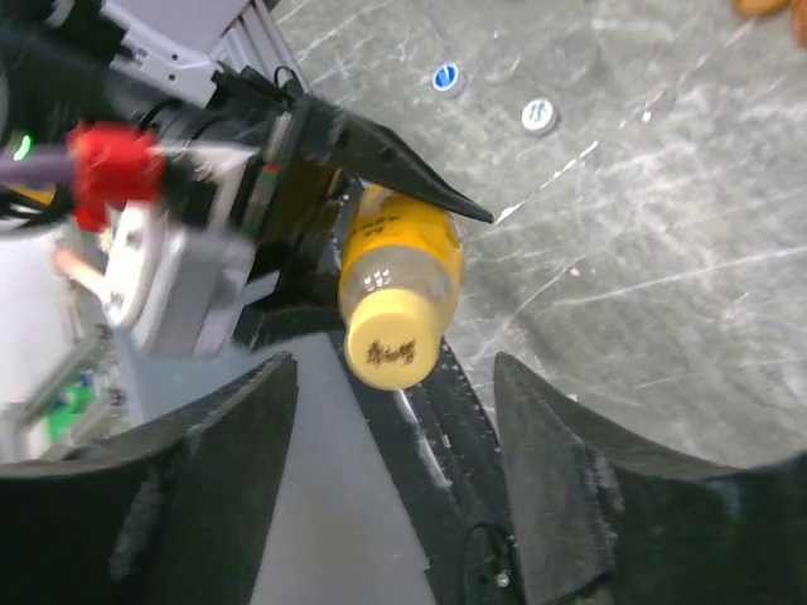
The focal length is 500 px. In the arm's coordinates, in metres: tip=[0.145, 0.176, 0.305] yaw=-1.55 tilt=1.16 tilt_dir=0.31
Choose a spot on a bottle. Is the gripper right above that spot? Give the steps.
Bottle: at (401, 255)
Spot straight below the gripper: (409, 363)
Error right in the image: about -0.015 m
Error up in the image: about 0.042 m
Image right, in the arm's axes = (cos(yaw), sin(yaw)) = (cos(-1.55), sin(-1.55)) = (0.021, -1.000)
Image up, in the arm's axes = (-sin(yaw), cos(yaw)) = (1.000, 0.021)
Move = error right * image right + error up * image up = -0.015 * (0.021, -1.000) + 0.042 * (1.000, 0.021) = (0.042, 0.016) m
Target = tip + move = (0.145, 0.176) + (0.042, 0.016) = (0.187, 0.192) m
Length of the move = sqrt(0.042^2 + 0.016^2) = 0.045 m
Lined up (within 0.02 m)? 0.045 >= 0.02, so no
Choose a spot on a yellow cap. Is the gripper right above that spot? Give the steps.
Yellow cap: at (394, 333)
Spot straight below the gripper: (409, 363)
Error right in the image: about -0.002 m
Error up in the image: about 0.009 m
Image right, in the arm's axes = (cos(yaw), sin(yaw)) = (cos(-1.55), sin(-1.55)) = (0.021, -1.000)
Image up, in the arm's axes = (-sin(yaw), cos(yaw)) = (1.000, 0.021)
Move = error right * image right + error up * image up = -0.002 * (0.021, -1.000) + 0.009 * (1.000, 0.021) = (0.009, 0.002) m
Target = tip + move = (0.145, 0.176) + (0.009, 0.002) = (0.154, 0.178) m
Length of the move = sqrt(0.009^2 + 0.002^2) = 0.009 m
Lined up (within 0.02 m)? 0.009 < 0.02, so yes
